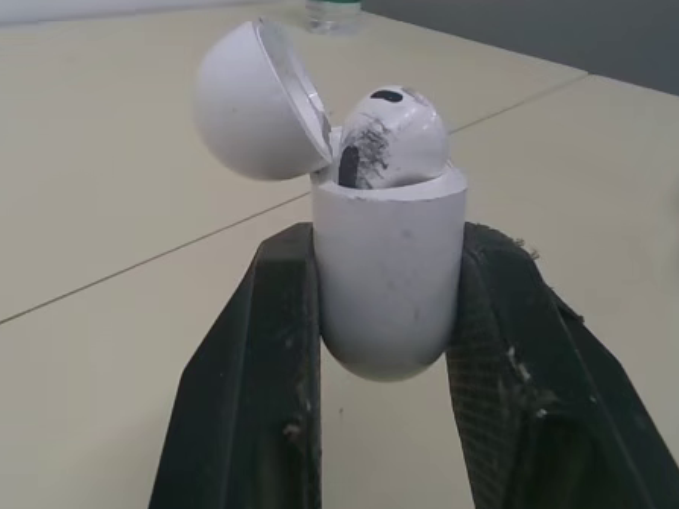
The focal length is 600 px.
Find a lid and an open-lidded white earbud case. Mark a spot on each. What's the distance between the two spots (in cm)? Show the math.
Lid: pixel (260, 116), depth ≈ 7.2 cm
Open-lidded white earbud case: pixel (388, 190), depth ≈ 7.3 cm
Offset across the image ≈ 1.8 cm
Depth offset = 7.3 - 7.2 = 0.1 cm
Total distance = √(offset across the image² + depth offset²) = √(1.8² + 0.1²) = 1.8 cm
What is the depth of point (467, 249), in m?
0.078
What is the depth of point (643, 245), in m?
0.327
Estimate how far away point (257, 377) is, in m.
0.062
